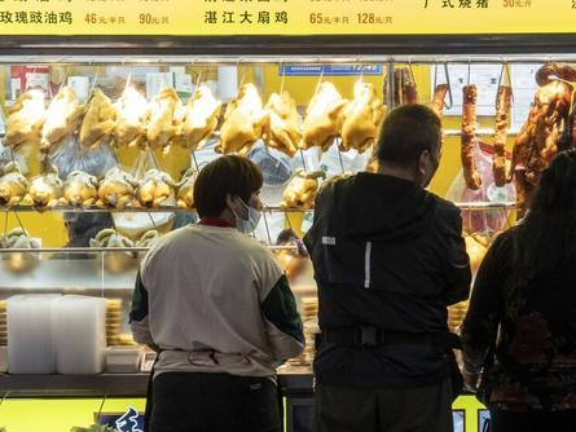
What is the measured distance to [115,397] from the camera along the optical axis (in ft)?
19.2

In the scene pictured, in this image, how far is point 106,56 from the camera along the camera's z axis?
246 inches

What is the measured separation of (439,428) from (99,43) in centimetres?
225

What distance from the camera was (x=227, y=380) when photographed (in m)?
5.18

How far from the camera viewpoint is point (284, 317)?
5193mm

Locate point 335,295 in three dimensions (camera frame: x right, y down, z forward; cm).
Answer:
(16, 26, 491)

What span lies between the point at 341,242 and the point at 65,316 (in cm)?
140

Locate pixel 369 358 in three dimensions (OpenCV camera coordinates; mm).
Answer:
(268, 471, 4842)

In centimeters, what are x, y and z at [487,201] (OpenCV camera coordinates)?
(86, -6, 629)

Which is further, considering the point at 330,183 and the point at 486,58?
the point at 486,58

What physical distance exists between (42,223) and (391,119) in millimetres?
2013

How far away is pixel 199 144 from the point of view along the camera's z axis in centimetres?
628

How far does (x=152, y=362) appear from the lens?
5979 mm

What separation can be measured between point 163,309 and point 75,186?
3.89 ft

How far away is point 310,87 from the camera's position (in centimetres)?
637

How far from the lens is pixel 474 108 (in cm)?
629

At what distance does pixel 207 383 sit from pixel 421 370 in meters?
0.80

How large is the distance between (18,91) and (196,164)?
0.79m

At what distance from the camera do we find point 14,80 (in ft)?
20.8

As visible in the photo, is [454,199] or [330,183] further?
[454,199]
